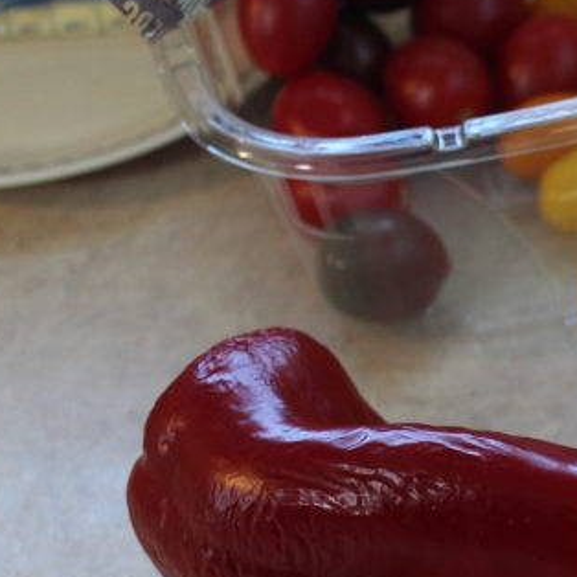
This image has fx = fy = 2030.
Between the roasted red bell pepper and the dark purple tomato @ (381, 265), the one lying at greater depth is the dark purple tomato.
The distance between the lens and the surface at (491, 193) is 0.48 metres.
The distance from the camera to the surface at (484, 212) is 0.48 metres.
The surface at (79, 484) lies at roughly 0.47 metres from the camera.
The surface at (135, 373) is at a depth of 0.50 metres.
